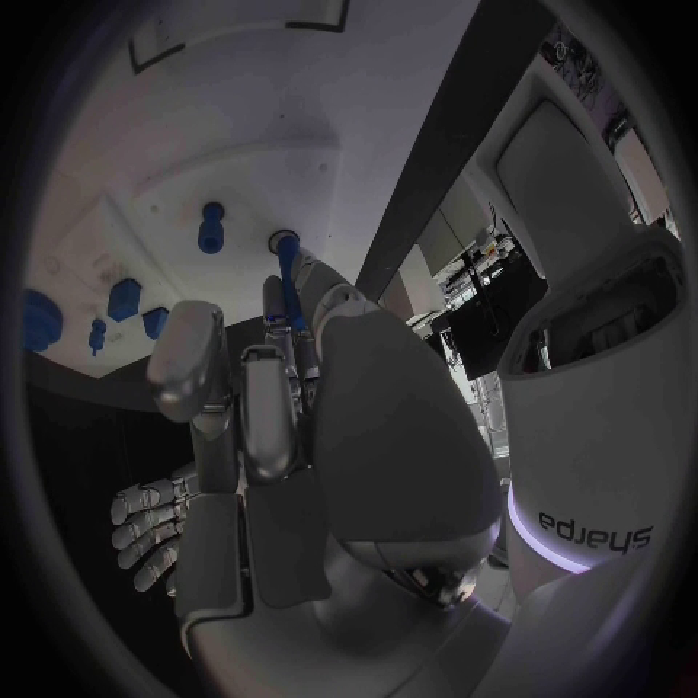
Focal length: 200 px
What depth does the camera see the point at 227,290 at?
14.5cm

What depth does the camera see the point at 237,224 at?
9.7cm

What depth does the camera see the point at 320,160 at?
8.5cm

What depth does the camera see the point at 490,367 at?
87.8cm

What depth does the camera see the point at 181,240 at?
8.5cm

